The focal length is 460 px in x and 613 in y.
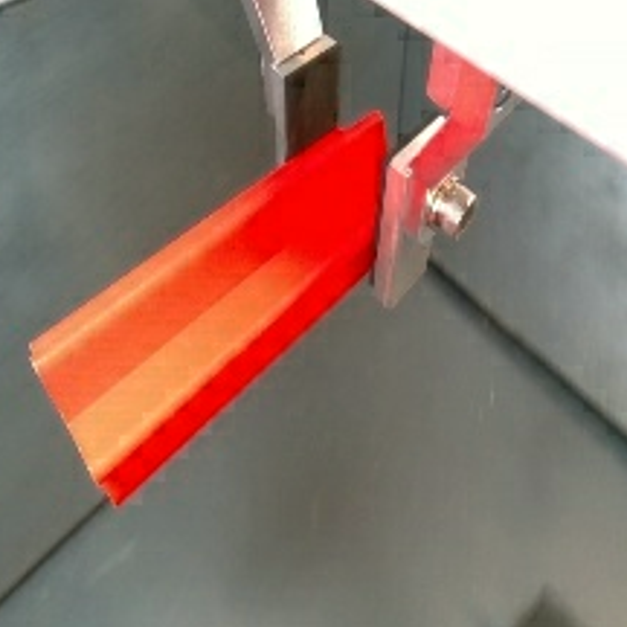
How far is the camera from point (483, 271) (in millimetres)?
348

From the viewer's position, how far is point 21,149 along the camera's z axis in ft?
0.839

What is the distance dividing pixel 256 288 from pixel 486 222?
0.911 feet

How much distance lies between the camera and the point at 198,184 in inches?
11.97

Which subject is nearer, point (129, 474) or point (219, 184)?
point (129, 474)

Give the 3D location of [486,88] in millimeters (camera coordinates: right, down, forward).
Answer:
(42, -41, 109)

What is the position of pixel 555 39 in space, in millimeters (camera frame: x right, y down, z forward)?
(35, -30, 65)

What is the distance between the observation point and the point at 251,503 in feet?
0.944

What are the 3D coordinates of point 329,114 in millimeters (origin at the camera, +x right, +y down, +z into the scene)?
(5, -47, 144)

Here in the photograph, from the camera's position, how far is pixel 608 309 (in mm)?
305

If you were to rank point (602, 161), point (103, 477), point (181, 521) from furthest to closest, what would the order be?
point (602, 161), point (181, 521), point (103, 477)

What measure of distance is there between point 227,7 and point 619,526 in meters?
0.359

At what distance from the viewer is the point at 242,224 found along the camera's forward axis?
11.5 cm

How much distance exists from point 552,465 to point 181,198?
0.917 feet

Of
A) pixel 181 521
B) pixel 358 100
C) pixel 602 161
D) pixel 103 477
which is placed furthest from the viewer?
pixel 358 100

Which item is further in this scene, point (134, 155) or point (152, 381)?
point (134, 155)

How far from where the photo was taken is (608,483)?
292 mm

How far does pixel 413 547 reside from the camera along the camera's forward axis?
274mm

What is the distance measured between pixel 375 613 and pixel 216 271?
8.18 inches

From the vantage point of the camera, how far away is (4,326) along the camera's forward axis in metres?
0.254

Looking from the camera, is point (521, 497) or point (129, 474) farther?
point (521, 497)

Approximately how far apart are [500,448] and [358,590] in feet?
0.397

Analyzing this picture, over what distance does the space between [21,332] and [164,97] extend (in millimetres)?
136
